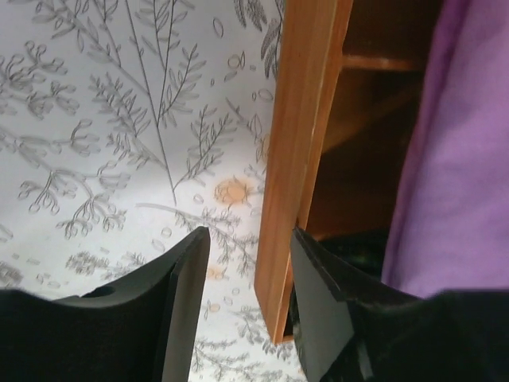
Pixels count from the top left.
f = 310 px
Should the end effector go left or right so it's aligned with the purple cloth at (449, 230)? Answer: Hmm, right.
